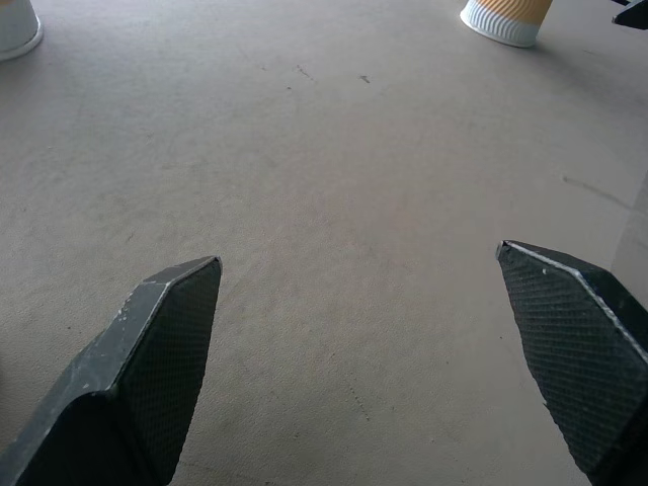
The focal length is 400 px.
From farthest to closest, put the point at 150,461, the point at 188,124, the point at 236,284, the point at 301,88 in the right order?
the point at 301,88, the point at 188,124, the point at 236,284, the point at 150,461

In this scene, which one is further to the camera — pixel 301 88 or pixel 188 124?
pixel 301 88

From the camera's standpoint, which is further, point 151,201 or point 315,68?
point 315,68

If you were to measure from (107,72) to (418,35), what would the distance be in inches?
8.78

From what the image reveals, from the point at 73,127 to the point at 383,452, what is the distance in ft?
0.57

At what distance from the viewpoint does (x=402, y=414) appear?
0.385 feet

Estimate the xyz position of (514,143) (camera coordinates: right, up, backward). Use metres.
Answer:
(0.110, 0.058, -0.229)

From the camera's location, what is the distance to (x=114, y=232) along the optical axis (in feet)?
0.45

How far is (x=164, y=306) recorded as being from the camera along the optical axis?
0.228 ft

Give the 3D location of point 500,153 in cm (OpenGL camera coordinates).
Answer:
(9.7, 5.0, -22.0)

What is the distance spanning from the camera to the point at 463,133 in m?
0.23

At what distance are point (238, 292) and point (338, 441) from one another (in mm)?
56

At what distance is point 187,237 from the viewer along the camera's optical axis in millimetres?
143

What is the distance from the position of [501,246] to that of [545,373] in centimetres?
3.2

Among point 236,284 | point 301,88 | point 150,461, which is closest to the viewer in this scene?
point 150,461

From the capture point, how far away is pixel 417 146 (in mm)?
208

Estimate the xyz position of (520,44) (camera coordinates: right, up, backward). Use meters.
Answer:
(0.166, 0.169, -0.335)

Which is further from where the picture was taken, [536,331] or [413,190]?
[413,190]

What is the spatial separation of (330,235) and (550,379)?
95 mm

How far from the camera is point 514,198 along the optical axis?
0.20 m

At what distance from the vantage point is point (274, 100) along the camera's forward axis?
0.683ft

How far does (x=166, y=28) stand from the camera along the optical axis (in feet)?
0.77

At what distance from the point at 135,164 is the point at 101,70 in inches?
2.91
